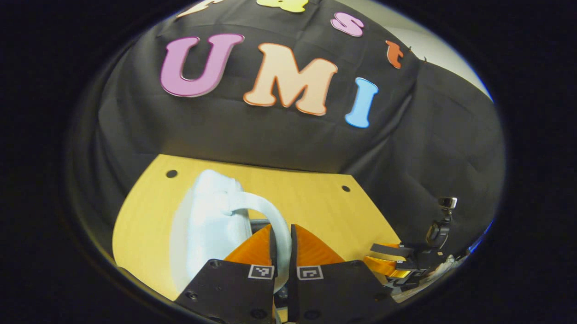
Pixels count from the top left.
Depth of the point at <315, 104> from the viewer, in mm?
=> 527 mm or so.
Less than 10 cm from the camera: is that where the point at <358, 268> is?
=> yes
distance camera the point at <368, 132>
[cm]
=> The camera is 68.1 cm from the point at <368, 132>.
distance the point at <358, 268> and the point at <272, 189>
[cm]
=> roughly 53.7 cm
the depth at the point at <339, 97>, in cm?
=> Maybe 53.1 cm.
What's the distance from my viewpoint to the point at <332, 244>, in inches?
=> 16.1 in, roughly.
